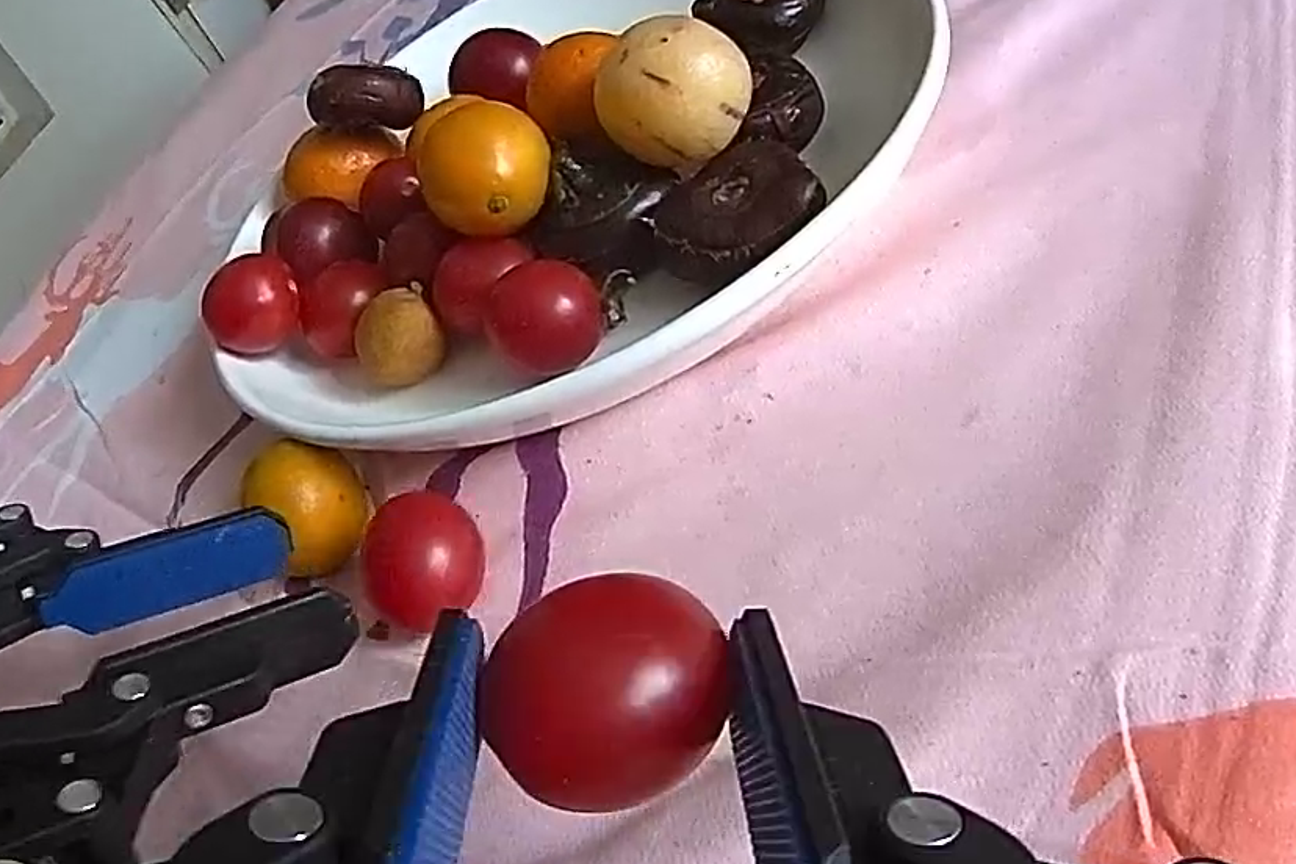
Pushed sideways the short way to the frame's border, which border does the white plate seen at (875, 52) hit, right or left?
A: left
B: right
B: right
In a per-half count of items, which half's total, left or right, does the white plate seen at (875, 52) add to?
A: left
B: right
B: right
